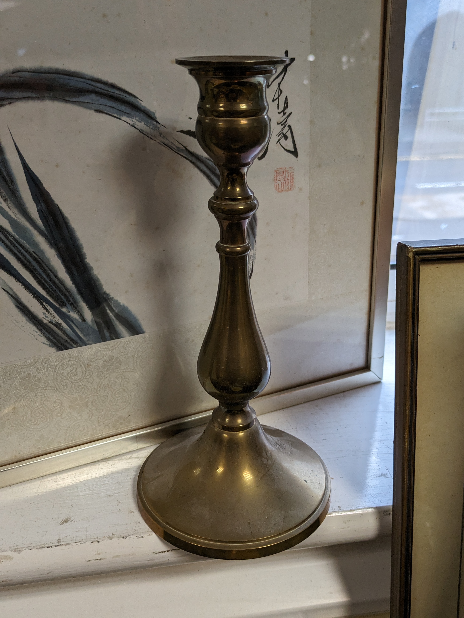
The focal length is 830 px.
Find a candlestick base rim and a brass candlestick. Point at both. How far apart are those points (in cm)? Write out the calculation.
Candlestick base rim: at (243, 544), depth ≈ 42.9 cm
Brass candlestick: at (233, 364), depth ≈ 43.4 cm
Gap across the image ≈ 9.3 cm
Depth gap = 43.4 - 42.9 = 0.5 cm
Straight-line distance = √(gap across the image² + depth gap²) = √(9.3² + 0.5²) = 9.3 cm
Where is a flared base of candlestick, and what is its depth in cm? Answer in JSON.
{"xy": [233, 491], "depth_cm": 44.4}
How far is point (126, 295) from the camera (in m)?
0.475
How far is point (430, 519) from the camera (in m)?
0.429
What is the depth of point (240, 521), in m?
0.435
